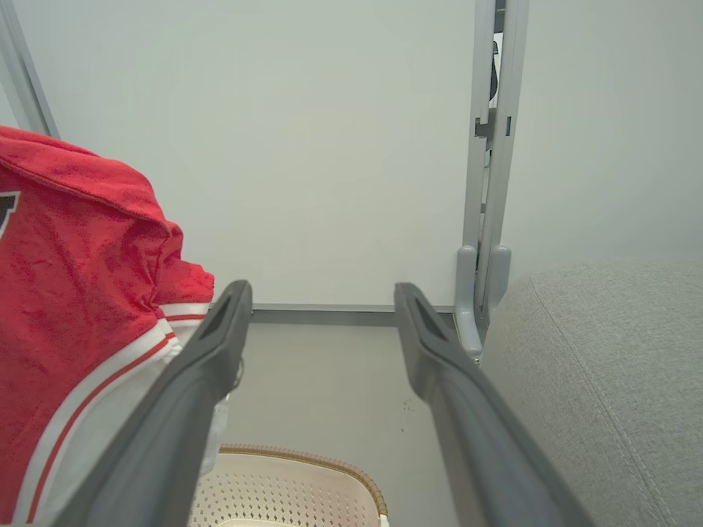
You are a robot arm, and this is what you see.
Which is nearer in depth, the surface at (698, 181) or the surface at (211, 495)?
the surface at (211, 495)
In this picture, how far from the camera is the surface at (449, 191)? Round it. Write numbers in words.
seventy-seven centimetres
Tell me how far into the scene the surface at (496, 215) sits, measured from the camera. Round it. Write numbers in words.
seventy-eight centimetres
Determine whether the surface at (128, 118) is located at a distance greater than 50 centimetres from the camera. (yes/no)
yes
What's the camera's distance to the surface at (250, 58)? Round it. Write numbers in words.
sixty-eight centimetres
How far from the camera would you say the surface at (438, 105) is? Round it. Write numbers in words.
seventy centimetres
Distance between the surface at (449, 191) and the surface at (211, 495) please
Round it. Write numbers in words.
sixty-eight centimetres
